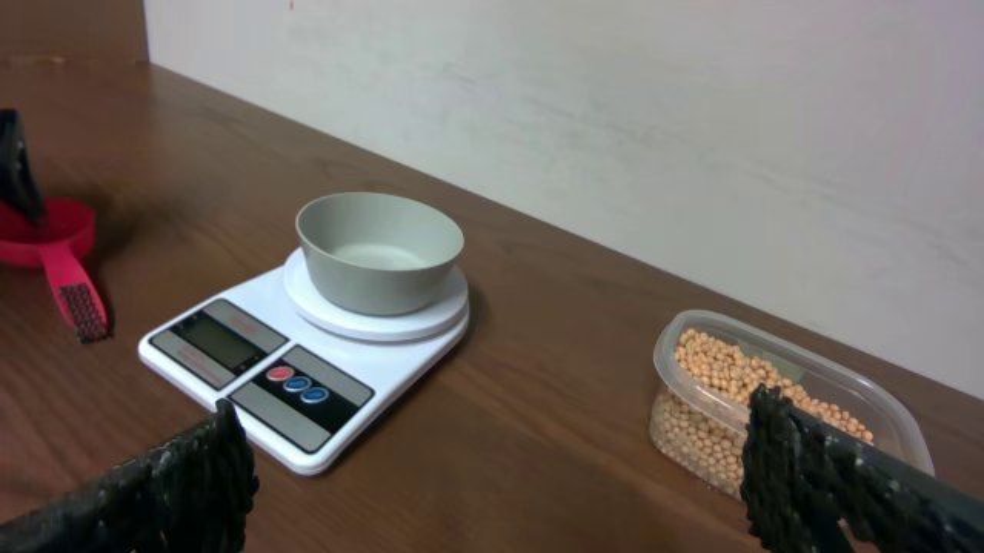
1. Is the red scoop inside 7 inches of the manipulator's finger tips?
no
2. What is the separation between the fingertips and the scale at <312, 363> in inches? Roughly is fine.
10 inches
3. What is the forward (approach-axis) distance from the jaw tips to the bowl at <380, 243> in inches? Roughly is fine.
12 inches
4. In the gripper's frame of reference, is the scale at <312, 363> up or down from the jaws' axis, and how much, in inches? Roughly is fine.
down 5 inches
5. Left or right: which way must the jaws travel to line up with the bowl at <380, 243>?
left
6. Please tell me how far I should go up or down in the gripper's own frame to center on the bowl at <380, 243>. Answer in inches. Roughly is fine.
down 3 inches
